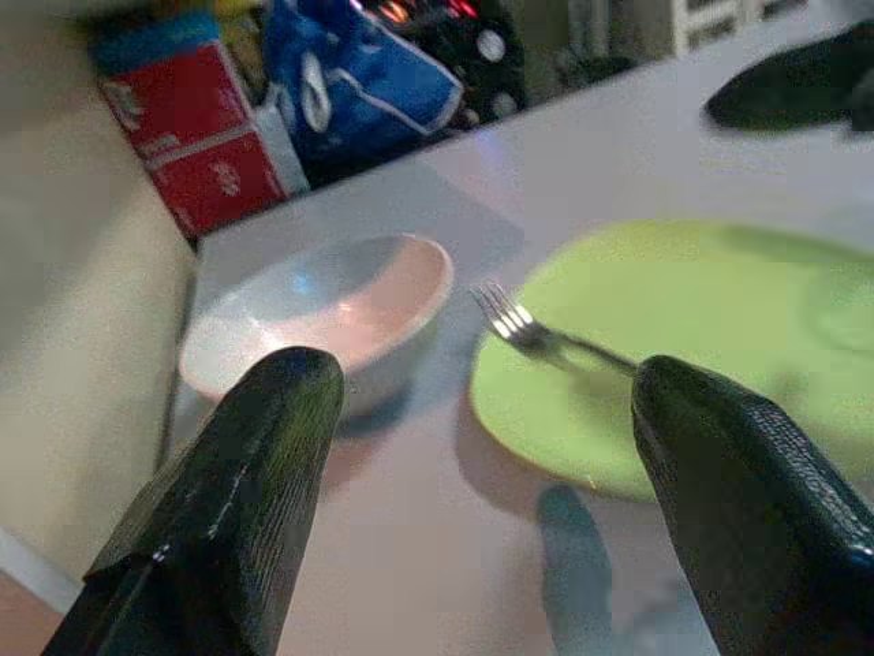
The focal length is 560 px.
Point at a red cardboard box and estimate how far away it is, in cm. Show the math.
Position in the image: (216, 181)
Edge pixels: (165, 201), (268, 157)
Size in pixels = √((268 − 165)² + (201 − 157)²) = 112 px
True size ≈ 14.4 cm
Distance from the camera = focal length × true size / size in pixels = 560 × 14.4 / 112 = 72.0 cm
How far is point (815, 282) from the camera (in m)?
0.298
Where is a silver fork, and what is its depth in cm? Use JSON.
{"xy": [511, 321], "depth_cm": 33.3}
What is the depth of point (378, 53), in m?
0.802
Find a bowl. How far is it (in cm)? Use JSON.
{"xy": [362, 301], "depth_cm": 37.0}
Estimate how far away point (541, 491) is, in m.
0.247
